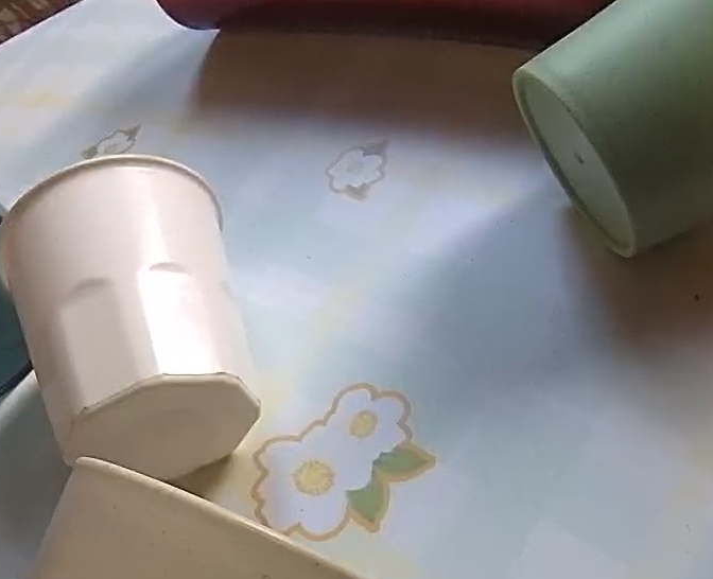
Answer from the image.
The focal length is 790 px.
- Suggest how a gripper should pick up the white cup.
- Grip its sides gently, without squeezing hard.
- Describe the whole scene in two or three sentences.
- A close view shows a pale blue surface with a floral print, with several plain-coloured containers on it. A white cup with a faceted lower part is on the left, a green cup-like container lies at the upper right, and a beige item pokes in at the bottom. A dark red object is partly visible at the top, and soft shadows fall across the surface.
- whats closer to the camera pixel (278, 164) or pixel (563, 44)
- Pixel (563, 44) sits closer.
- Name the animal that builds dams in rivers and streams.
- The beaver
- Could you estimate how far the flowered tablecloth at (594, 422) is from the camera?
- Roughly 180 mm.
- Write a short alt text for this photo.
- White, green and beige containers on a pale blue floral surface.
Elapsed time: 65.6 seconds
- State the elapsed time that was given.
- The elapsed time is 65.6 seconds.
